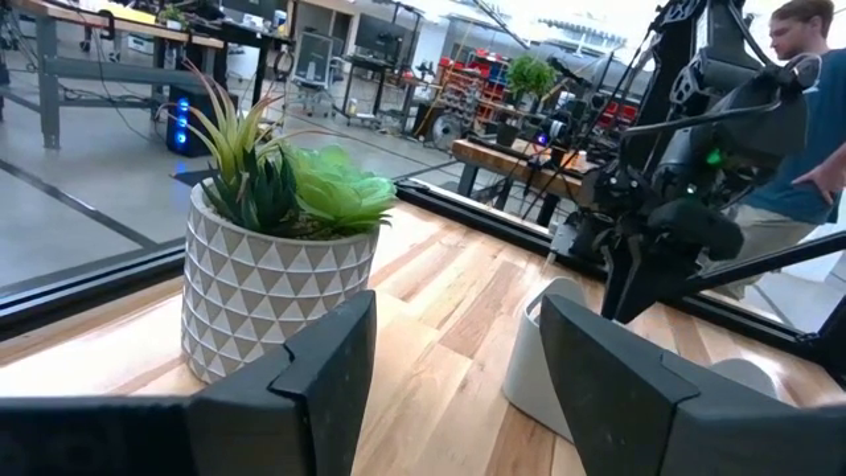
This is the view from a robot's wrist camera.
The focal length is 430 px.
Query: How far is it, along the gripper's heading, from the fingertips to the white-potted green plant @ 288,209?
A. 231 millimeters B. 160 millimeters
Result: B
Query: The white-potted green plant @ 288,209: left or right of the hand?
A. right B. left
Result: B
